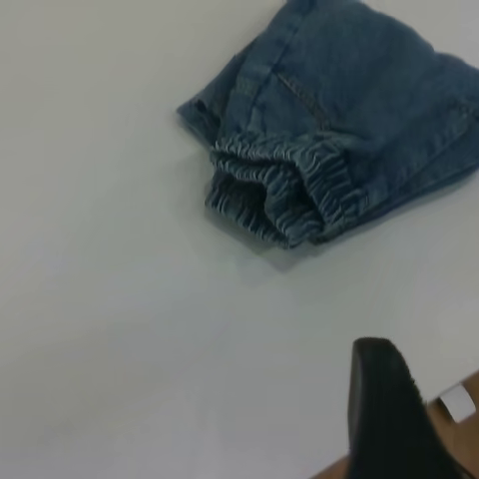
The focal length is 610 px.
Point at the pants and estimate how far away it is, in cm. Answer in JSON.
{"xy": [365, 90], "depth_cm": 55.2}
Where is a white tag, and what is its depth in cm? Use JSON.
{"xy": [457, 402], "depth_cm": 47.2}
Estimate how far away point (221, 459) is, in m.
0.420
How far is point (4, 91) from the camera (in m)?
0.558
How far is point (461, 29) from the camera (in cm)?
66.6
